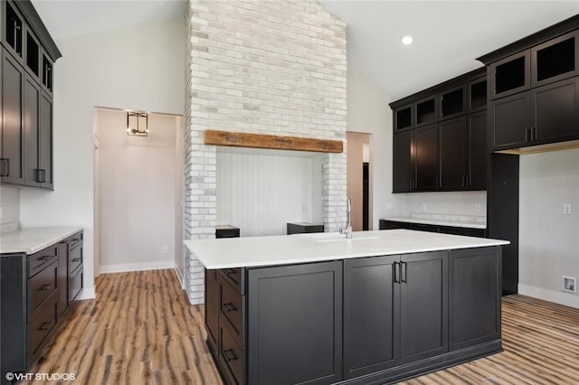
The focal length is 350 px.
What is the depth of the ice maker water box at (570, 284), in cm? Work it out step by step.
Edges: (569, 276), (569, 292)
Actual size ~ 17.2 cm
Size in the image = 292 - 276 = 16 px
Distance from the camera = focal length * actual size / size in the image = 350 * 17.2 / 16 = 376.2 cm
